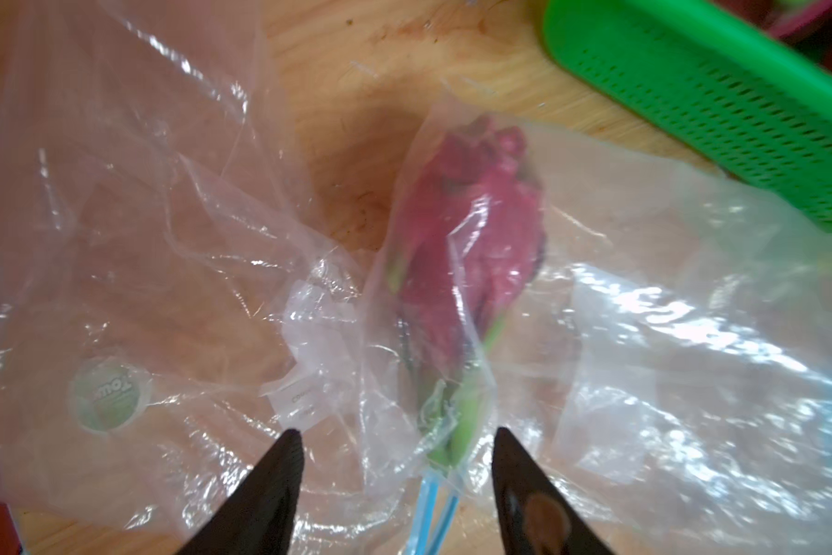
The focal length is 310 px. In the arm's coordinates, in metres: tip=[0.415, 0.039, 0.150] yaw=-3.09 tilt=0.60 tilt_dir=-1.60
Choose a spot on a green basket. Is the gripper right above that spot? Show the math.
Green basket: at (731, 91)
Spot straight below the gripper: (384, 368)
Offset right in the picture ≈ 0.206 m
Offset up in the picture ≈ 0.159 m
Picture right, in the arm's axes = (cos(yaw), sin(yaw)) = (cos(-3.09), sin(-3.09)) = (-0.999, -0.052)
Picture up, in the arm's axes = (-sin(yaw), cos(yaw)) = (0.052, -0.999)
Move = offset right × picture right + offset up × picture up = 0.206 × (-0.999, -0.052) + 0.159 × (0.052, -0.999) = (-0.198, -0.170) m
Goal = tip + move = (0.415, 0.039) + (-0.198, -0.170) = (0.217, -0.131) m
Distance to move = √((-0.198)² + (-0.170)²) = 0.261 m
Lined up (within 0.02 m)? 0.261 ≥ 0.02, so no
